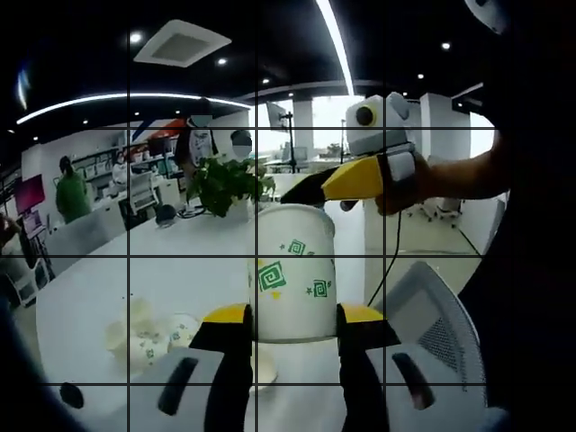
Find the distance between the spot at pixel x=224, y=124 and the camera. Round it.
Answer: About 585 centimetres from the camera.
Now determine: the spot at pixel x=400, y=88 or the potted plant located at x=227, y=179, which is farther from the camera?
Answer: My answer is the spot at pixel x=400, y=88.
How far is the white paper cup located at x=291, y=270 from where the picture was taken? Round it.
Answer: Approximately 10 centimetres.
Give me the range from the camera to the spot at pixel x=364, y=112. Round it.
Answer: Maybe 18 centimetres.
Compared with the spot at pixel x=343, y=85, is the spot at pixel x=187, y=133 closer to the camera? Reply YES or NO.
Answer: YES
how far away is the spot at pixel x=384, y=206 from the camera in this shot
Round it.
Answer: Around 20 centimetres.
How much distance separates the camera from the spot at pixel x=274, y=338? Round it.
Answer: About 8 centimetres from the camera.
